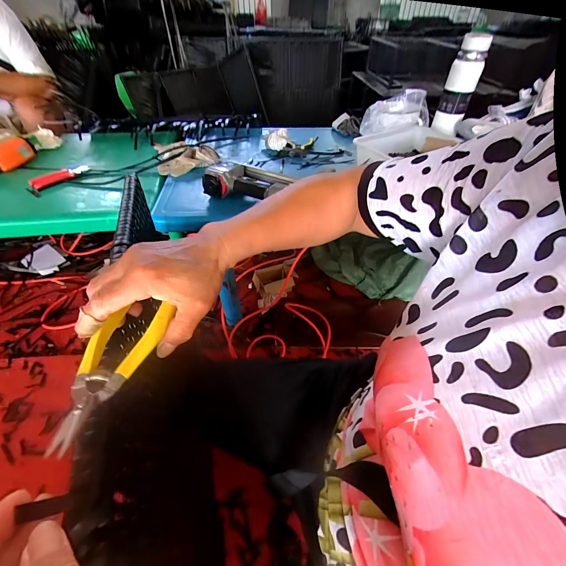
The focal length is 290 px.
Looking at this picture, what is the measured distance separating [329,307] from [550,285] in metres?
0.950

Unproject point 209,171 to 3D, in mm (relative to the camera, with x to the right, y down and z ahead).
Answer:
(-165, -250, 654)

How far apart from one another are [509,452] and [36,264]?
1.596 m

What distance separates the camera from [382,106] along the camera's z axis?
0.977 meters

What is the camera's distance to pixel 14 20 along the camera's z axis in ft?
3.809

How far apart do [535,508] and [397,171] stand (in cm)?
26.1

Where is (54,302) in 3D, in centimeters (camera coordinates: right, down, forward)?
(-86.4, 7.5, 109.8)

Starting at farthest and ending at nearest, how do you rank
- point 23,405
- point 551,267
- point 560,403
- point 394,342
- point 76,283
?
point 76,283 → point 23,405 → point 394,342 → point 551,267 → point 560,403

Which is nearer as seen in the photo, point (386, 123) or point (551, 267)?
point (551, 267)

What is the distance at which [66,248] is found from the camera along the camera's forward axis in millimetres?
1269

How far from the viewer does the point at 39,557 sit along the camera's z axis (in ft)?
0.419

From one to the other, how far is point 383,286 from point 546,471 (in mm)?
1007

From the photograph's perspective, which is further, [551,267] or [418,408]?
[418,408]

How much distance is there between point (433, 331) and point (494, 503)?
112 millimetres

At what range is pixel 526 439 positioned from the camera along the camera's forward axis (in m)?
0.152

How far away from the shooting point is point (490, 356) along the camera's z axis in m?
0.185

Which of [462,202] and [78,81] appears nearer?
[462,202]

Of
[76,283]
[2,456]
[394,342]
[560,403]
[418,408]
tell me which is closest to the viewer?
[560,403]

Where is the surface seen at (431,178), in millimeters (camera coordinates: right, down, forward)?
(131, -92, 257)

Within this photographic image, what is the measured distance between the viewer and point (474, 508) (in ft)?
0.527

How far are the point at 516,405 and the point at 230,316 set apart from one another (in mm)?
929

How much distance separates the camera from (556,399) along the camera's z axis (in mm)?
147

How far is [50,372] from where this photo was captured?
901 mm
